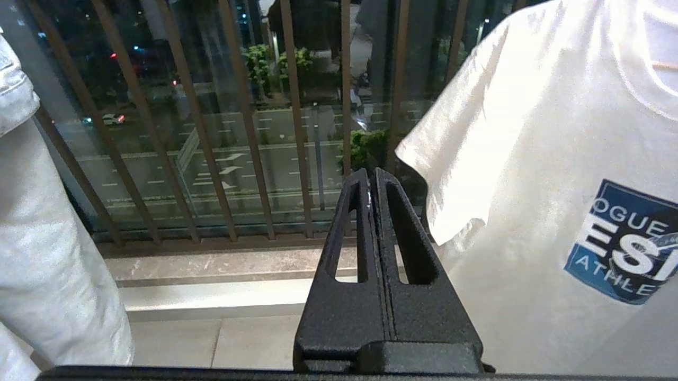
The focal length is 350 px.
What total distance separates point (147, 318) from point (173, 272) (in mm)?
306

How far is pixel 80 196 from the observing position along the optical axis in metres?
1.098

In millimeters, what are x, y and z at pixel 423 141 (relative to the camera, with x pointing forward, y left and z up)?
(540, -134, 84)

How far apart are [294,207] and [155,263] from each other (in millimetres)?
524

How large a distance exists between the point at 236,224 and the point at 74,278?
565mm

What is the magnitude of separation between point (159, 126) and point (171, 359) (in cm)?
81.8

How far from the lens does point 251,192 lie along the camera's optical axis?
110.5 centimetres

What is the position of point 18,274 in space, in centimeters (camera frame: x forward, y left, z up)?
(54.4, 50.7, -12.7)

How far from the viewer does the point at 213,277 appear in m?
1.155

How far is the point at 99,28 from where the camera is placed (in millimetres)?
778

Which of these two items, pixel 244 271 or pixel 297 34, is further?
pixel 244 271

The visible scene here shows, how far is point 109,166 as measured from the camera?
102.3 cm

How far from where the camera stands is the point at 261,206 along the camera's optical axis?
114.3 centimetres

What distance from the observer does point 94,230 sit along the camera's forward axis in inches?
46.58

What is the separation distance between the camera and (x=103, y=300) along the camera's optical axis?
2.406 ft

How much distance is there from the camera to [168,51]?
2.672 feet

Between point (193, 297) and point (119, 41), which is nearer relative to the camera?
point (119, 41)

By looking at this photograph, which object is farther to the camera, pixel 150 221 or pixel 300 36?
pixel 150 221

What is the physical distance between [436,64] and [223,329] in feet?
3.771

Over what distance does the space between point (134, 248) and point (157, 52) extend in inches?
27.57

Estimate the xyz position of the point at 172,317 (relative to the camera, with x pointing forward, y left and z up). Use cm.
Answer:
(130.7, 62.8, -46.9)
